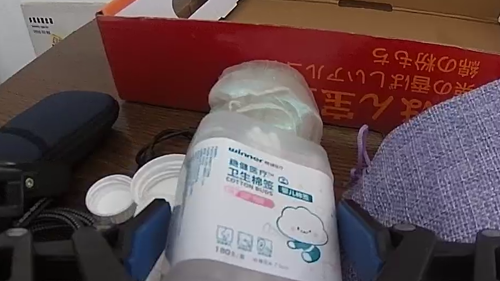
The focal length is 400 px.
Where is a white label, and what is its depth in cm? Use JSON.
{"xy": [257, 211], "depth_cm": 12.1}
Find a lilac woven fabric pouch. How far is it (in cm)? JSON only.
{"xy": [478, 171], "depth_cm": 12.9}
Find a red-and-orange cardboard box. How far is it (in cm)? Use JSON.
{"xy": [367, 41], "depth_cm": 20.0}
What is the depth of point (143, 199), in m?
0.195
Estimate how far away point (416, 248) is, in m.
0.081
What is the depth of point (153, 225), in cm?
11.1
